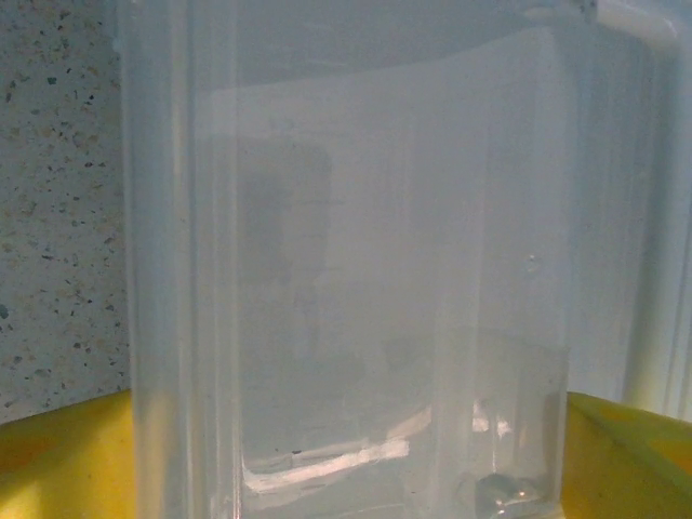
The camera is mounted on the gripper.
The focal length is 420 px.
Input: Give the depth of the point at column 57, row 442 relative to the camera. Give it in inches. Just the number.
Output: 2.7
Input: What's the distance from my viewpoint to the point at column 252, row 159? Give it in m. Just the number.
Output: 0.173
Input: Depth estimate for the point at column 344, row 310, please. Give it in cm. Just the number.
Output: 18.6
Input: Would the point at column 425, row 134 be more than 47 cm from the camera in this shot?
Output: No
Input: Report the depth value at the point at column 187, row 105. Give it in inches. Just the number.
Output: 6.5
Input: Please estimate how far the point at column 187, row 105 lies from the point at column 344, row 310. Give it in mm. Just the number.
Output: 106
